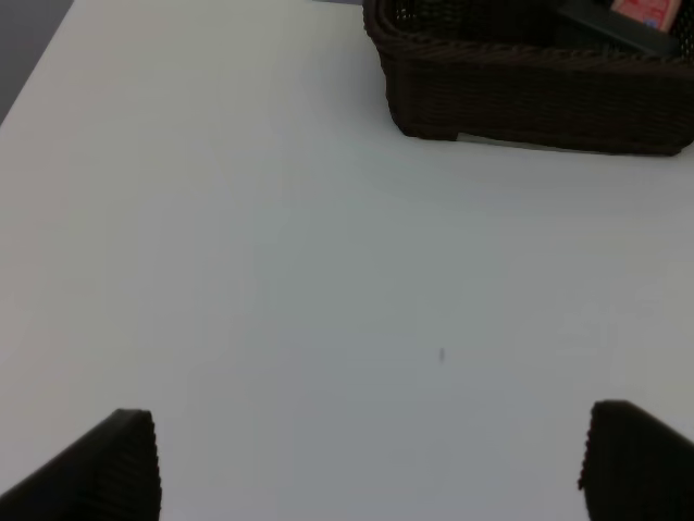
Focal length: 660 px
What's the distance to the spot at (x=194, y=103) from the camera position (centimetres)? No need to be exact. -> about 54 centimetres
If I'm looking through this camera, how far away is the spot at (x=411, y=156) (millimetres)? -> about 517 millimetres
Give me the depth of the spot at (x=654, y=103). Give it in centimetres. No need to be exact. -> about 48 centimetres
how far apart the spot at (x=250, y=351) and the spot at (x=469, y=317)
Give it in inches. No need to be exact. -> about 6 inches
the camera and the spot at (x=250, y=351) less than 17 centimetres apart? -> no
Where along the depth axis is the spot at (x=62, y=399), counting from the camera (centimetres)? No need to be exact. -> about 39 centimetres
